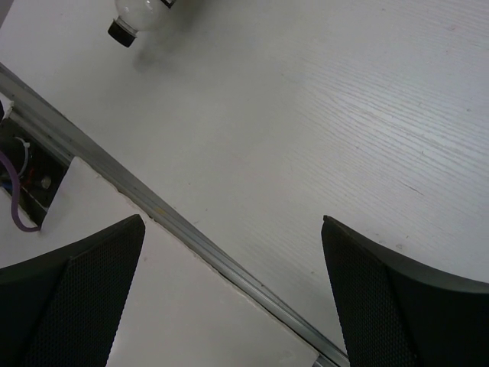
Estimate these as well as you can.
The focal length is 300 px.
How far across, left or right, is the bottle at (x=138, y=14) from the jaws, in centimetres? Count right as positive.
-12.1
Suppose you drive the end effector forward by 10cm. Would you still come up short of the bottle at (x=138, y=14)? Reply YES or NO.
YES.
